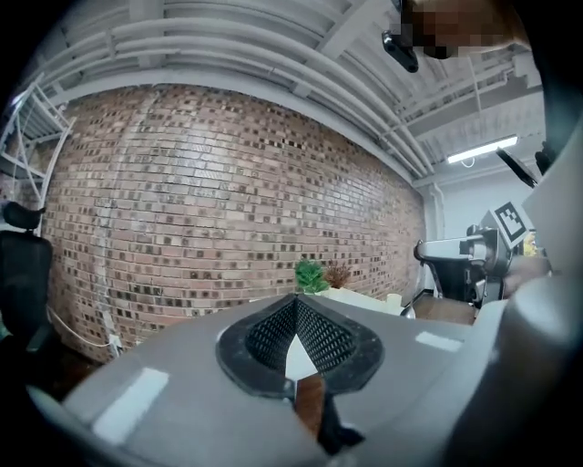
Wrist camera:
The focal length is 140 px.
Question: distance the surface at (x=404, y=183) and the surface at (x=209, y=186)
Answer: 289.7 cm

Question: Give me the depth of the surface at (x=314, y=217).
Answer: 106.5 cm

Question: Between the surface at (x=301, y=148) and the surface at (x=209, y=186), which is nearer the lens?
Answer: The surface at (x=209, y=186)

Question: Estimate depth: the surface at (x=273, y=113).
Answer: 96.1 cm

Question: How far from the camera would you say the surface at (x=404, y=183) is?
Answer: 203.8 cm

